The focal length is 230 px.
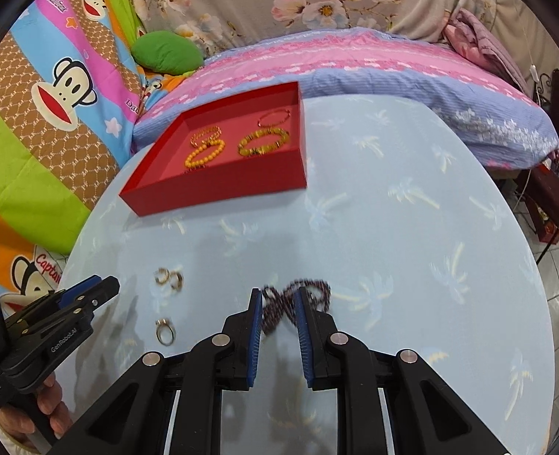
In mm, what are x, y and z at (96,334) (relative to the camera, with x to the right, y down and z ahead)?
(-217, 123, 183)

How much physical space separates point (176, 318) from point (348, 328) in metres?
0.147

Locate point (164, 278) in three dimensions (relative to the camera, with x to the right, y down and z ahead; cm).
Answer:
(-11.8, 5.1, 20.9)

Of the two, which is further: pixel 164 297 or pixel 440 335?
pixel 164 297

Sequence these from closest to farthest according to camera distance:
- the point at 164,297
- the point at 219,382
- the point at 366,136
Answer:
the point at 219,382 → the point at 164,297 → the point at 366,136

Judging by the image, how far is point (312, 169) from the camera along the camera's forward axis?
0.253 metres

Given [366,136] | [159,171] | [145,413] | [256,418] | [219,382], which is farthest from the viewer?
[159,171]

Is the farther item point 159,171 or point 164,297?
point 159,171

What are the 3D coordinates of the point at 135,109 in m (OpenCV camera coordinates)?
(-0.423, -0.357, 0.514)

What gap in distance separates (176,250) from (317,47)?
0.824 metres

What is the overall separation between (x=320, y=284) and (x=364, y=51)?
726mm

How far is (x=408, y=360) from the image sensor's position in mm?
60

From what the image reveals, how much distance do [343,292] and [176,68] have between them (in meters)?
1.031

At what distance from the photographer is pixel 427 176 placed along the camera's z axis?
0.682 feet

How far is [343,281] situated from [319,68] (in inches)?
18.71

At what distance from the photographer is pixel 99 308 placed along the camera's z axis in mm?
205

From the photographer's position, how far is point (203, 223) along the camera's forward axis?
9.51 inches

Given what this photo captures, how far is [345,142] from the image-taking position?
0.892ft

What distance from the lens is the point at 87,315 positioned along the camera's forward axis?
0.119 meters

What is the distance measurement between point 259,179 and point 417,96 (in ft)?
1.324

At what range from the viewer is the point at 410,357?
0.061 meters

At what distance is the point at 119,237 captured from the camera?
10.83 inches

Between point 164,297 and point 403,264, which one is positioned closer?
point 403,264
